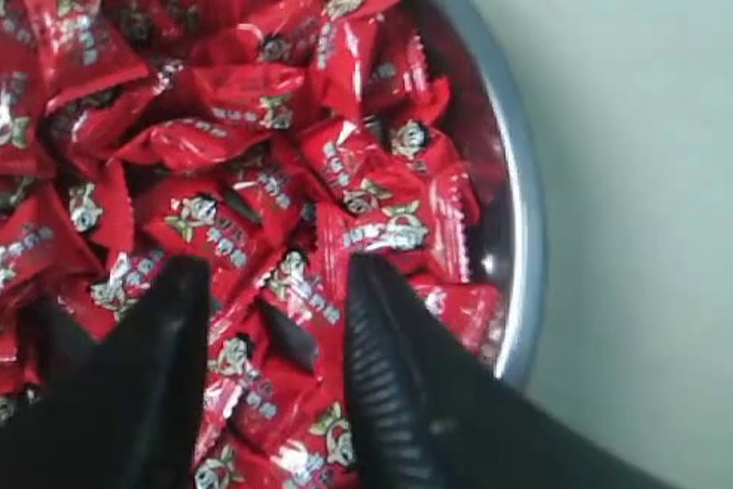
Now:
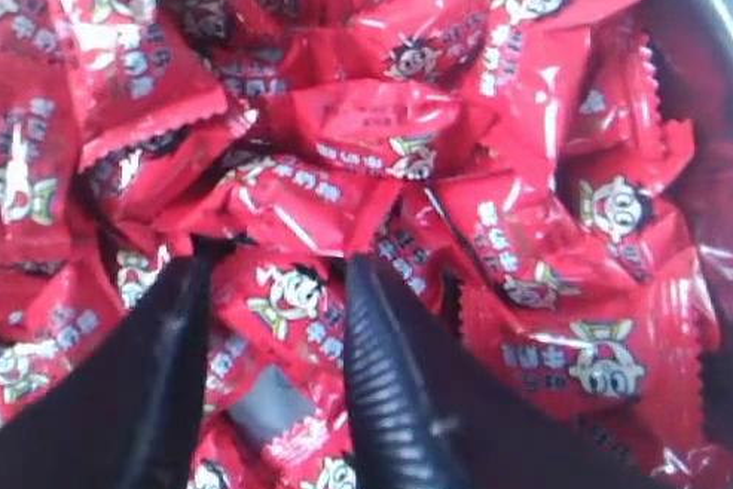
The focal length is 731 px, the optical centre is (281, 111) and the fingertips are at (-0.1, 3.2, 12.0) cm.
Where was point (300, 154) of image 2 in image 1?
[200, 114]
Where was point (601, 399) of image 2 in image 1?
[402, 252]
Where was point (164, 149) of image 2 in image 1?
[104, 105]
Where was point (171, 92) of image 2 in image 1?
[110, 62]
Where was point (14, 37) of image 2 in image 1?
[2, 32]
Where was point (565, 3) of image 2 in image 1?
[361, 5]
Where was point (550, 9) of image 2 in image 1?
[353, 9]
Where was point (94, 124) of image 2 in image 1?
[56, 84]
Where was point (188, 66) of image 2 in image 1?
[122, 46]
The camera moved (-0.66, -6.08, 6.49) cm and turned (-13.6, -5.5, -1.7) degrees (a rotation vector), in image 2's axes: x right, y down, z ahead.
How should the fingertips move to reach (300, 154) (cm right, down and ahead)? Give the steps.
Same point in image 1: (200, 114)
Lens distortion: small
Without the rotation = (200, 114) rotated by (13.6, 5.5, 1.7) degrees = (272, -64)
Parallax in y = -64 - 154 = -218 px
Pixels from centre = -64 - 111 = -175 px
Depth = (focal length · move down - pixels from centre · move ahead) / parallax = (731 · (-6.08) - (-175) · 6.49) / (-218) = (-4444.48 - (-1135.75)) / (-218) = -3308.73 / (-218) = 15.2 cm
Right of the camera = (x - centre x) · depth / focal length = (300 - 281) · 15.2 / 731 = 0.4 cm
Down from the camera = (y - centre y) · depth / focal length = (154 - 111) · 15.2 / 731 = 0.9 cm
From the fingertips = (right, down, depth) - fingertips = (0.4, 0.9, 15.2) - (-0.1, 3.2, 12.0) = (0.5, -2.3, 3.2) cm
Would the fingertips close on that exact spot? no
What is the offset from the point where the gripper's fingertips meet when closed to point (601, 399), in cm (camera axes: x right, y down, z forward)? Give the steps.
Same point in image 1: (402, 252)
Lens distortion: small
Without the rotation = (402, 252) rotated by (13.6, 5.5, 1.7) degrees = (471, 82)
Parallax in y = 82 - 399 = -317 px
Pixels from centre = 82 - 111 = -29 px
Depth = (focal length · move down - pixels from centre · move ahead) / parallax = (731 · (-6.08) - (-29) · 6.49) / (-317) = (-4444.48 - (-188.21)) / (-317) = -4256.27 / (-317) = 13.4 cm
Right of the camera = (x - centre x) · depth / focal length = (601 - 281) · 13.4 / 731 = 5.9 cm
Down from the camera = (y - centre y) · depth / focal length = (399 - 111) · 13.4 / 731 = 5.3 cm
From the fingertips = (right, down, depth) - fingertips = (5.9, 5.3, 13.4) - (-0.1, 3.2, 12.0) = (6.0, 2.1, 1.4) cm
Would the fingertips close on that exact spot? no
